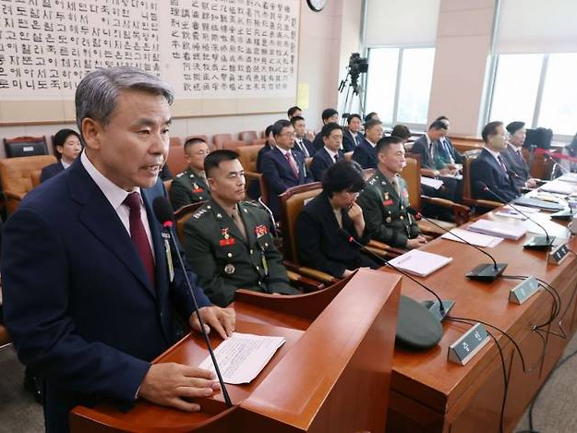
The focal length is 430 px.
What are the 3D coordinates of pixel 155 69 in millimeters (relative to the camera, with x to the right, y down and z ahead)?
(-1531, -1690, 4936)

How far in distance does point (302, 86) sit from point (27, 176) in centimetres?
469

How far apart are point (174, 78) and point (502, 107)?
5061 mm

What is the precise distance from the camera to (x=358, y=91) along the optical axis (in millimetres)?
7367

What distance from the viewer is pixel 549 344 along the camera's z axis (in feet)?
6.71

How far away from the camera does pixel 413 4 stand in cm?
740

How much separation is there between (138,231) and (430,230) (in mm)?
2645

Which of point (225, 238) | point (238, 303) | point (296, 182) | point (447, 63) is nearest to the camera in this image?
point (238, 303)

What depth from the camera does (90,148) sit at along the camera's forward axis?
84 cm

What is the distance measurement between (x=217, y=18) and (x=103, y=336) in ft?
17.8

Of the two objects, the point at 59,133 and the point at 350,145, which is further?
the point at 350,145

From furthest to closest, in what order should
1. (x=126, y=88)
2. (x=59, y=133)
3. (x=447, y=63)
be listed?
(x=447, y=63) → (x=59, y=133) → (x=126, y=88)

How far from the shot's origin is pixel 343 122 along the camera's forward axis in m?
8.09

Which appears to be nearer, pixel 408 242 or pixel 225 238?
pixel 225 238

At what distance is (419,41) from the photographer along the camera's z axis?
7.41 metres

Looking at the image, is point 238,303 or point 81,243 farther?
point 238,303

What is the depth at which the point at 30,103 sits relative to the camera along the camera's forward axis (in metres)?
3.96

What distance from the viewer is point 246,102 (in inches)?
242

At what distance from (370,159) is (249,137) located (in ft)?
6.45

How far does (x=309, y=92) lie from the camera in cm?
758

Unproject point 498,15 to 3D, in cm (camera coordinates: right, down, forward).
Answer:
(319, -305, 651)

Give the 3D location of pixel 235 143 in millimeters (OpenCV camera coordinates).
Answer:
(-700, -970, 5709)

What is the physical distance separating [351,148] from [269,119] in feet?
5.12
